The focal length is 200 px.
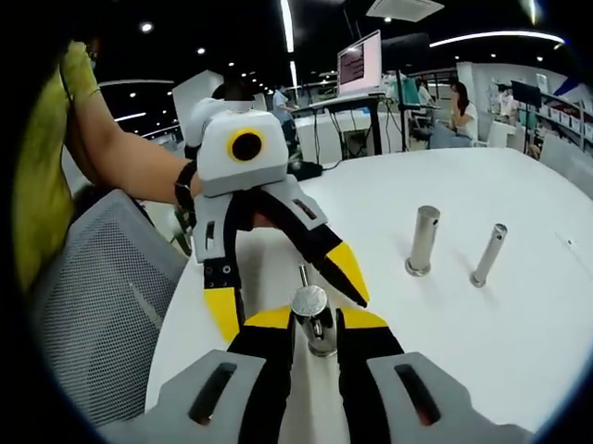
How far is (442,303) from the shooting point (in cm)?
12.9

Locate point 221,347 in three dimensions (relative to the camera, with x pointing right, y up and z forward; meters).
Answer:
(-0.075, -0.108, 0.134)

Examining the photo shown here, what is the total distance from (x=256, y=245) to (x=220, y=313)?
0.521 feet

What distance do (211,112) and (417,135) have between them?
10.404 ft

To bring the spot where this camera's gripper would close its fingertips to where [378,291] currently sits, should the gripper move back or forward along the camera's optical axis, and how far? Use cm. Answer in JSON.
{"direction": "forward", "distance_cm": 3.4}

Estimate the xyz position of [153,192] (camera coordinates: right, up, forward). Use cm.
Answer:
(-21.8, 4.4, 21.0)

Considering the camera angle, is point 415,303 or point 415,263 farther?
point 415,263

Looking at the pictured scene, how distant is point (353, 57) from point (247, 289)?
83.0 centimetres

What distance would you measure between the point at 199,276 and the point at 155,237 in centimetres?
9.8

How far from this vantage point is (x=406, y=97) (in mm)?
1275

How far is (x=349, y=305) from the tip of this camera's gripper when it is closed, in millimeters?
43

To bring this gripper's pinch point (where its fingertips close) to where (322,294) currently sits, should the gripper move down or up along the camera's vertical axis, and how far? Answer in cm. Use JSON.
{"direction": "up", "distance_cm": 2.4}

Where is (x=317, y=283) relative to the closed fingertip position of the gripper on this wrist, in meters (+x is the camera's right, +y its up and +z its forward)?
(0.005, 0.004, 0.058)

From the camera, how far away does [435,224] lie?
5.16 inches

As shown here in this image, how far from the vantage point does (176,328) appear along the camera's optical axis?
151mm

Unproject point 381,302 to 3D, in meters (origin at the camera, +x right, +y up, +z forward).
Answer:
(0.062, -0.067, 0.149)

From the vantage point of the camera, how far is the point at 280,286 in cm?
18.8

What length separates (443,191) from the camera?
0.913 ft

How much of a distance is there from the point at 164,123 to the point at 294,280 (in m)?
6.342

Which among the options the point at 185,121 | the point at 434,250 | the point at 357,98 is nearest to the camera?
the point at 434,250

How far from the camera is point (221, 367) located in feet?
0.156

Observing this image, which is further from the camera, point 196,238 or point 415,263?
point 415,263

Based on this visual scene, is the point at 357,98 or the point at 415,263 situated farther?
the point at 357,98

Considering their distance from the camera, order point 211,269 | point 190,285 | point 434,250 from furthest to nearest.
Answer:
point 190,285 > point 434,250 > point 211,269

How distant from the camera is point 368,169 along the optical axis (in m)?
0.411

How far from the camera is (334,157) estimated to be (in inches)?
65.14

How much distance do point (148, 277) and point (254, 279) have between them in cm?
15.9
